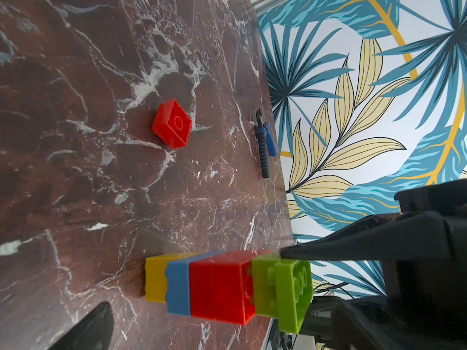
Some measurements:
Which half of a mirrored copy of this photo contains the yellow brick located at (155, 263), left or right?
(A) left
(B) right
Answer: B
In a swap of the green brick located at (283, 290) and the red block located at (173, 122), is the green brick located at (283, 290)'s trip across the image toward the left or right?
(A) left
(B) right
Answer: A
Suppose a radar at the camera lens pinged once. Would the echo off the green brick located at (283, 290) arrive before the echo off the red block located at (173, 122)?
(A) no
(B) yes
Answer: B
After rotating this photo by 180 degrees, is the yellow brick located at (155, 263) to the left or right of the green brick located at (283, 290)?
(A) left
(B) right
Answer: B
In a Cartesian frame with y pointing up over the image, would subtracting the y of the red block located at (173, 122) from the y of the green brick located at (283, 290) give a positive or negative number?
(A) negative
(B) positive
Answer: A
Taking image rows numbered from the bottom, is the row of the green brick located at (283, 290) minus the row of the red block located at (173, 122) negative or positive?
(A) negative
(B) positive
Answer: A
